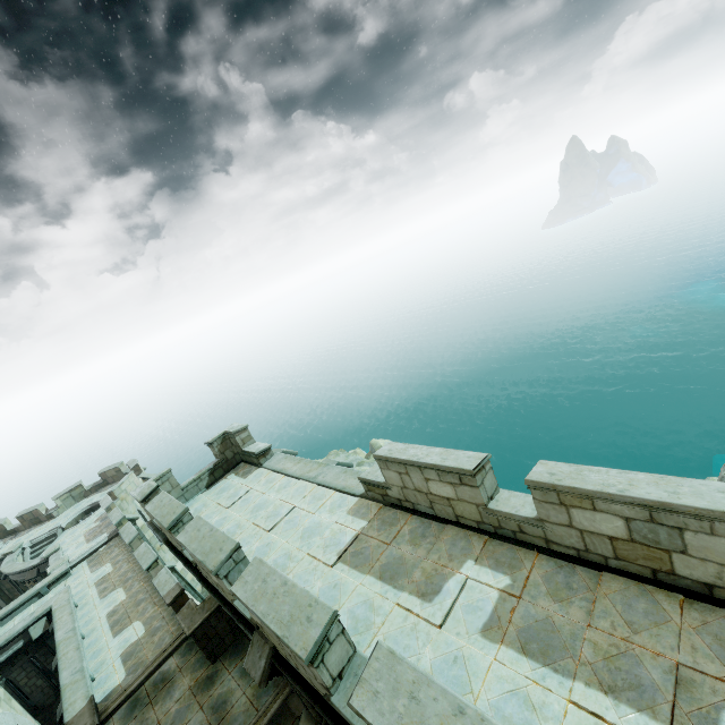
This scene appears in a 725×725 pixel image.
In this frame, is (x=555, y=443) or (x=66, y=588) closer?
(x=66, y=588)

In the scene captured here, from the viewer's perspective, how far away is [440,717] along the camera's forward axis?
10.7 ft

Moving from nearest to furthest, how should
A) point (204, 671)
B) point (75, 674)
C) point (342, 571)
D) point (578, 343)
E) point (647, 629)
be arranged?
point (647, 629), point (342, 571), point (204, 671), point (75, 674), point (578, 343)

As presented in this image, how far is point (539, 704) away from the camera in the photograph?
412cm

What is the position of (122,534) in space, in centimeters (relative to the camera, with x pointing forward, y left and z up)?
(1939, 1282, -918)

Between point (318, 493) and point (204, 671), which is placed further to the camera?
point (204, 671)

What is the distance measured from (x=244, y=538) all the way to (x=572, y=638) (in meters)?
7.48

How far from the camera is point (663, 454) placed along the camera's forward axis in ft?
157

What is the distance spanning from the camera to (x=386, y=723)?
343 cm

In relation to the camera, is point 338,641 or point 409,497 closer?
point 338,641

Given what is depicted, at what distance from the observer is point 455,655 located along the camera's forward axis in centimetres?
491

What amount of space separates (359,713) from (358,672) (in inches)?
46.2

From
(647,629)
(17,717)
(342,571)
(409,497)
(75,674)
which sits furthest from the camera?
(75,674)

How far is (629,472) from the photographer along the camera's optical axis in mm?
4887

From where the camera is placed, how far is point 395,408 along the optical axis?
252 feet

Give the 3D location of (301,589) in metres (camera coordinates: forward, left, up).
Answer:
(5.19, 0.87, -3.25)

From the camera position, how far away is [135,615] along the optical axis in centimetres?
1586

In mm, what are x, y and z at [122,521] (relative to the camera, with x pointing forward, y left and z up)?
(21312, 14086, -9358)

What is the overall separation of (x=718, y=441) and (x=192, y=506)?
187 feet

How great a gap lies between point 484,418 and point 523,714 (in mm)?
56580

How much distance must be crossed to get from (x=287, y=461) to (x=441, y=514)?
6501mm

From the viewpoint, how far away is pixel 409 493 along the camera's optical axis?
7.55 meters

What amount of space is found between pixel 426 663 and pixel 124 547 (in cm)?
2385
